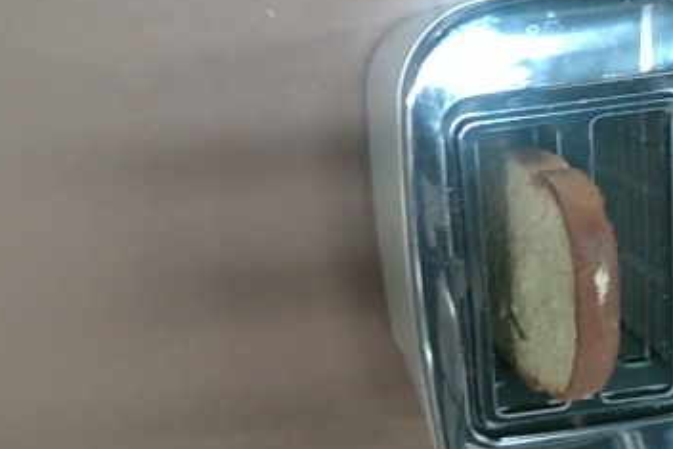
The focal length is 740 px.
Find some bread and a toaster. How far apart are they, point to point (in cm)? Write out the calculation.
Bread: at (551, 243), depth ≈ 30.6 cm
Toaster: at (607, 73), depth ≈ 32.3 cm
Difference across the image ≈ 8.0 cm
Depth difference = 32.3 − 30.6 = 1.7 cm
Total distance = √(difference across the image² + depth difference²) = √(8.0² + 1.7²) = 8.2 cm
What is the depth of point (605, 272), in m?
0.29
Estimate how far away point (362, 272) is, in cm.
53.3
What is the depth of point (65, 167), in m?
0.51
